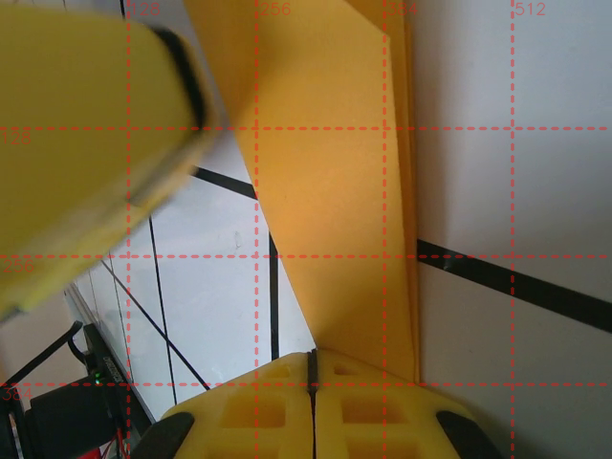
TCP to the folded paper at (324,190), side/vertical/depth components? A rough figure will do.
0 inches to the right, 2 inches up, 0 inches back
